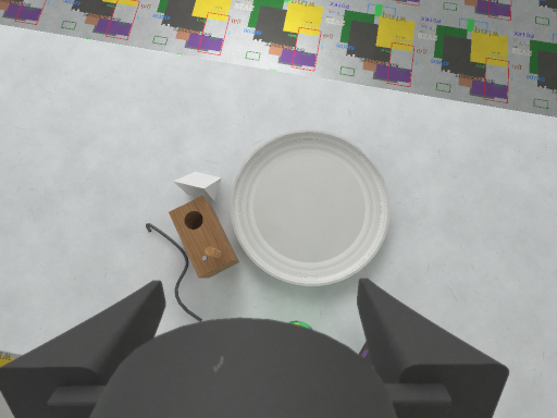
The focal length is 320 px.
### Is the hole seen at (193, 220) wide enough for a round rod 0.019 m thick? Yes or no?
Yes.

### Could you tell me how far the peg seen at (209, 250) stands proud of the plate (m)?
0.056 m.

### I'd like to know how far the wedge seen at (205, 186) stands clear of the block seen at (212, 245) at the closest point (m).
0.008 m.

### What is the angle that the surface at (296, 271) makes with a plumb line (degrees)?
72°.

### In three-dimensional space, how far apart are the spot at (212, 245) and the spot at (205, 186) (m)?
0.086 m.

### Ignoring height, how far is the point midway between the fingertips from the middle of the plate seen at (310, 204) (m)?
0.137 m.

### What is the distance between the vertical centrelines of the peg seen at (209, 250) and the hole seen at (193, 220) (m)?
0.060 m.

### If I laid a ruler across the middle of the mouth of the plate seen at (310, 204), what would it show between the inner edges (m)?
0.250 m.

